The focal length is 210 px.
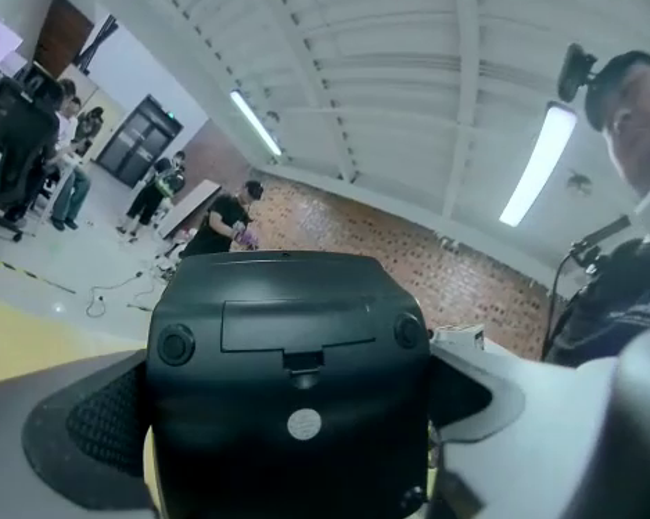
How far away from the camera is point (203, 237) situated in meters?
1.674

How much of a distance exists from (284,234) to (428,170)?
2.223 metres

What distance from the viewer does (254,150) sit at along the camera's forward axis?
370.2 centimetres

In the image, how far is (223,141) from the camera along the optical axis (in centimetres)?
535.5

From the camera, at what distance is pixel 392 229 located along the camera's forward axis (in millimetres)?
2702

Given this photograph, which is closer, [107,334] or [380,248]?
[107,334]

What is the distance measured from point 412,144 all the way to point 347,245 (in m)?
1.474

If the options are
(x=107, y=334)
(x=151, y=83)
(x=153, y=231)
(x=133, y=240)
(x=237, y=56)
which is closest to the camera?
(x=107, y=334)

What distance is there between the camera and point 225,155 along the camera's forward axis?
4.948 metres

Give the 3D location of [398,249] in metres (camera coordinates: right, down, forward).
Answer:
(0.913, -0.114, 2.585)

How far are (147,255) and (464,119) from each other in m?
4.043

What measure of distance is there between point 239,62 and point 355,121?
5.871 feet

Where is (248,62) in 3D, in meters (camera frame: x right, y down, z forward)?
(-0.888, -2.541, 1.925)

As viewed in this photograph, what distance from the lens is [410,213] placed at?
2.683 m

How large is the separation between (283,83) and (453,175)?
2270 millimetres

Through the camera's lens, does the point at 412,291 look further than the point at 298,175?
No

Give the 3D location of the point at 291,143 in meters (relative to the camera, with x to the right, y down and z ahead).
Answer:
(-0.543, -2.064, 3.349)

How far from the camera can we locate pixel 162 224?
3910 mm

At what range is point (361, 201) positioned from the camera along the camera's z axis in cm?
299.5

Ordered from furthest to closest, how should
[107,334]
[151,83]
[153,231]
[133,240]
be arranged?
1. [151,83]
2. [153,231]
3. [133,240]
4. [107,334]

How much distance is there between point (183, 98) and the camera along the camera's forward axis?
5.311m

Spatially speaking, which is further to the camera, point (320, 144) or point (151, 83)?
point (151, 83)

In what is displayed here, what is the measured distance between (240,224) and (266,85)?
217.4 cm
